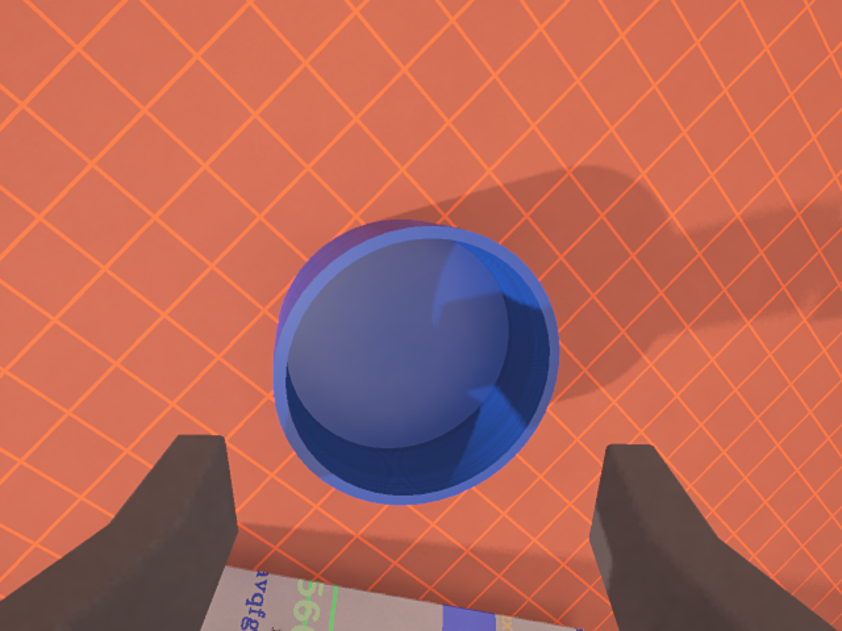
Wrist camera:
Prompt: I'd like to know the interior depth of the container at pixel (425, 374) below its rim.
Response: 0.019 m

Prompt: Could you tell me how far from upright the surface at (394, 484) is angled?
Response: 3 deg

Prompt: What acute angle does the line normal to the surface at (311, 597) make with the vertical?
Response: 50 deg

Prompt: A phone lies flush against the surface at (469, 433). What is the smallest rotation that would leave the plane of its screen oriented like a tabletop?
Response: 86 deg

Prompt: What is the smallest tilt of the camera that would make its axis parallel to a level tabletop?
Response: 67 deg

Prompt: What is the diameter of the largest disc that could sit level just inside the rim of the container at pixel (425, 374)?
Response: 0.057 m

